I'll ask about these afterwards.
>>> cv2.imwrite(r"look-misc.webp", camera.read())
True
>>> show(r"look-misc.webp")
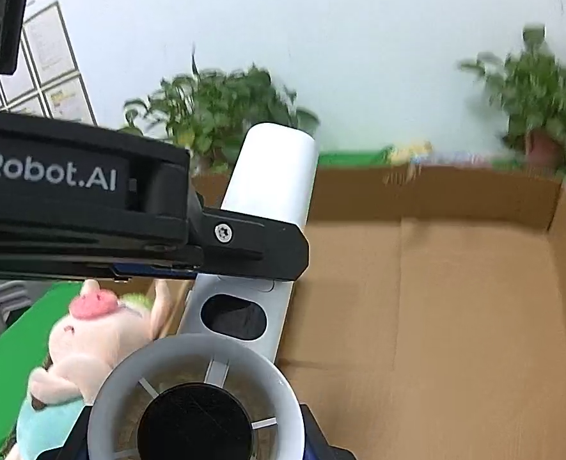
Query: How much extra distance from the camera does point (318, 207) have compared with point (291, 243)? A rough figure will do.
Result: Around 357mm
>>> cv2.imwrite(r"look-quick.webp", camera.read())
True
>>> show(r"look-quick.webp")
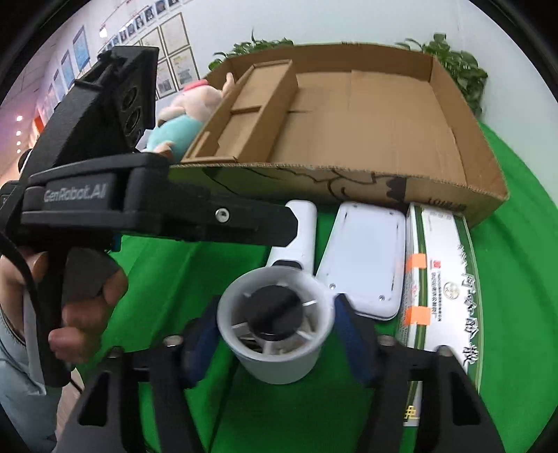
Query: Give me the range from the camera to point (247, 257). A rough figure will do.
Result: Around 191mm
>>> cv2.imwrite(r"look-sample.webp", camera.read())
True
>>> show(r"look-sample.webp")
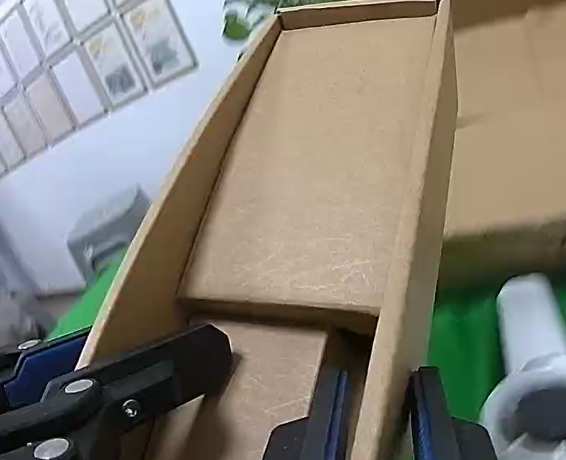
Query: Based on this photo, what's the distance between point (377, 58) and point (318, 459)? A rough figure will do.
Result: Around 160mm
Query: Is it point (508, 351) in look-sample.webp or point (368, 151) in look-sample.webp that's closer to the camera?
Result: Point (368, 151) in look-sample.webp
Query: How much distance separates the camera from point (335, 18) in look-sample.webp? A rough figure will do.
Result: Around 214mm
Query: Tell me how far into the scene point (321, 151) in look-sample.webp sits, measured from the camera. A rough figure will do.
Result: Around 176mm
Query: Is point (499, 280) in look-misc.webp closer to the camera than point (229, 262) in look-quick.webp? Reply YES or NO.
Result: NO
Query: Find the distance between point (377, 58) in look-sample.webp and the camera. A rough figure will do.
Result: Around 193mm
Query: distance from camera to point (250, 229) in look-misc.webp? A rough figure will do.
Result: Around 125mm
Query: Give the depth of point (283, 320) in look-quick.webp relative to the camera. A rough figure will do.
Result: Around 95mm
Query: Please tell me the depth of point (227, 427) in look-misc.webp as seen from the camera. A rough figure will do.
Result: Around 92mm
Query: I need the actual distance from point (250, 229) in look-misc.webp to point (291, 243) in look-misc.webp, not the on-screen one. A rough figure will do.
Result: Around 19mm
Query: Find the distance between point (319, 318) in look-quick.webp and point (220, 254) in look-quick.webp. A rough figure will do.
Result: Around 126mm
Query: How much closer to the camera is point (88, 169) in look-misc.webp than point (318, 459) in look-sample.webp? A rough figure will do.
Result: 21mm
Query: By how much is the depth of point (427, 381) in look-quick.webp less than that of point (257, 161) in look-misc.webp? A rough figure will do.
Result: 123mm
